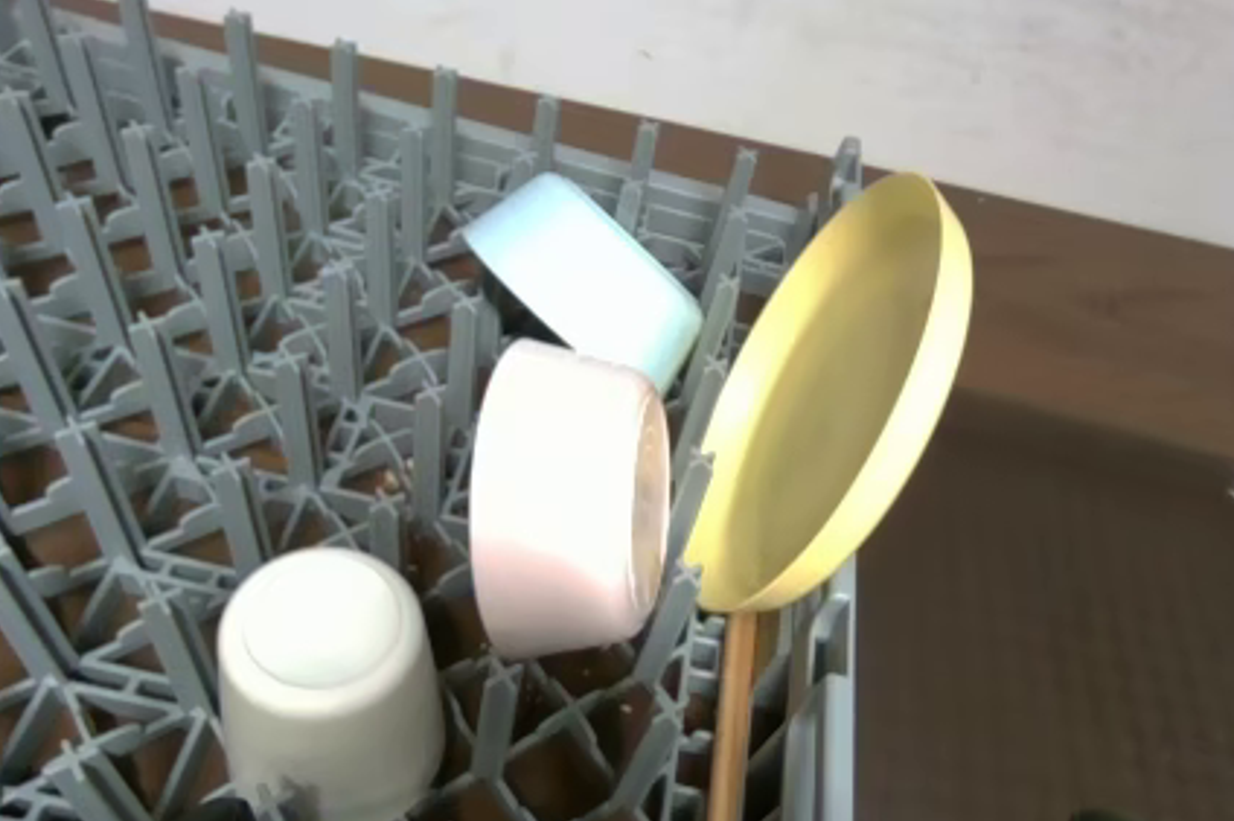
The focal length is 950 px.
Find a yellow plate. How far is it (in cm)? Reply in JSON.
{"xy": [839, 385], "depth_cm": 39.9}
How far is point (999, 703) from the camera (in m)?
0.435
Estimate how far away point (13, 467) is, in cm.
40.3
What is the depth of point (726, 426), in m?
0.444
